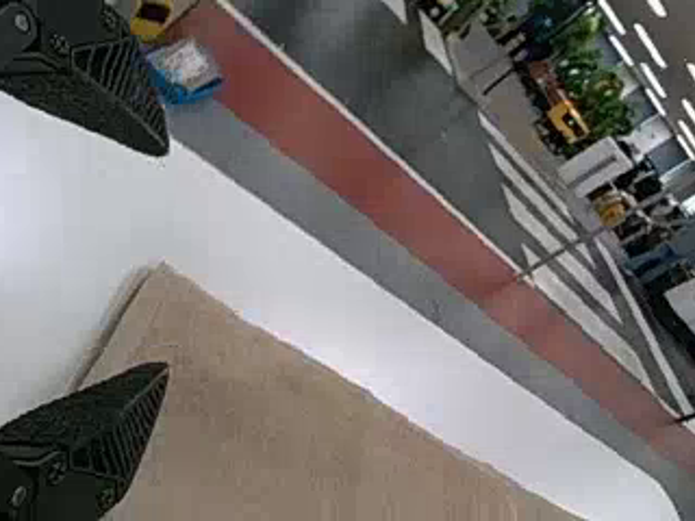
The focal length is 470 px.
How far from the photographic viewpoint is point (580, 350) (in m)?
3.76

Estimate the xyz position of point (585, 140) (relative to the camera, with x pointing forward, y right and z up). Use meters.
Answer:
(7.266, 3.698, 1.877)

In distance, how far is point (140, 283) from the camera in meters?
0.32

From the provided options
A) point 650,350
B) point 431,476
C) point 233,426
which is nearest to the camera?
point 233,426

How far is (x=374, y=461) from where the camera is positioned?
38.1 cm

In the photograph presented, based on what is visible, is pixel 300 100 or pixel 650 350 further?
pixel 650 350

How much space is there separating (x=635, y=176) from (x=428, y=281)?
637.2 centimetres

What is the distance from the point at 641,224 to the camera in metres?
7.51

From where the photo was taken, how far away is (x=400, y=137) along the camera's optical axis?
3.45 m

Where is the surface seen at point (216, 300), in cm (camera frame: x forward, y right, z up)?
(35.5, -9.9, -3.0)

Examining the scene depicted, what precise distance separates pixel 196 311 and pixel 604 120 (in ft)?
27.86

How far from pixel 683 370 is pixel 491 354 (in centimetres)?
536.8

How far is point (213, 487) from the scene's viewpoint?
0.910ft

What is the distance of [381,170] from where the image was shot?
2877 millimetres

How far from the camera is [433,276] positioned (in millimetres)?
2571

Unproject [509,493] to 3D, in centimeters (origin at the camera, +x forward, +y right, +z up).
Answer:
(48.9, 16.9, -24.4)

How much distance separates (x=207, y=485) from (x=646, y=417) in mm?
4742

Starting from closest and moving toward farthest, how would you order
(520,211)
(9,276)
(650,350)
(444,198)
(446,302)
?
(9,276) < (446,302) < (444,198) < (520,211) < (650,350)

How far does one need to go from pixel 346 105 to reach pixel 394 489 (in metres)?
2.94

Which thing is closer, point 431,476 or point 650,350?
point 431,476

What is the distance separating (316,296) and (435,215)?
107.31 inches

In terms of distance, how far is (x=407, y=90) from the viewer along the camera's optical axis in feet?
14.27

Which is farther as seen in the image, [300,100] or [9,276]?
[300,100]
